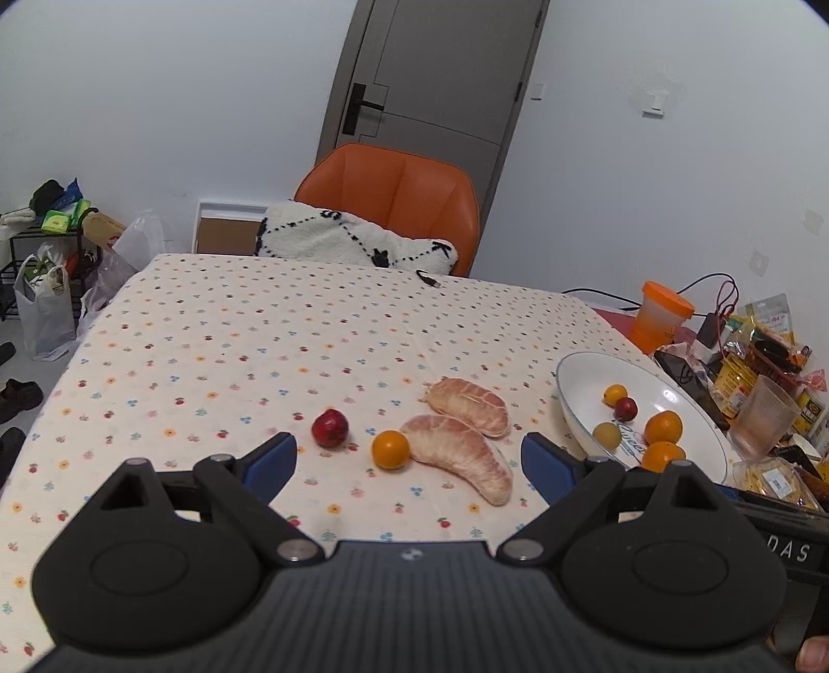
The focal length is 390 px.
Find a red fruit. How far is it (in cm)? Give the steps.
Location: (329, 430)
Edges: (315, 441), (345, 417)
Span in the image = √((345 - 315)² + (441 - 417)²) = 38 px
Real span ≈ 2.5 cm
Depth = focal length · real span / span in the image = 390 · 2.5 / 38 = 25.7 cm
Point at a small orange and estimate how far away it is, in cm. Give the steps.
Location: (389, 447)
Edges: (390, 430), (390, 469)
Span in the image = 469 - 430 = 39 px
Real span ≈ 2.5 cm
Depth = focal length · real span / span in the image = 390 · 2.5 / 39 = 25.0 cm
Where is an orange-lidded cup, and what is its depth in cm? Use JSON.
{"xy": [663, 311], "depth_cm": 52.5}
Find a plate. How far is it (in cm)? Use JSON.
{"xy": [583, 375], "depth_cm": 37.5}
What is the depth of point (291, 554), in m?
0.06
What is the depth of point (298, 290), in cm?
43.5
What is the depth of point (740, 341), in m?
0.60
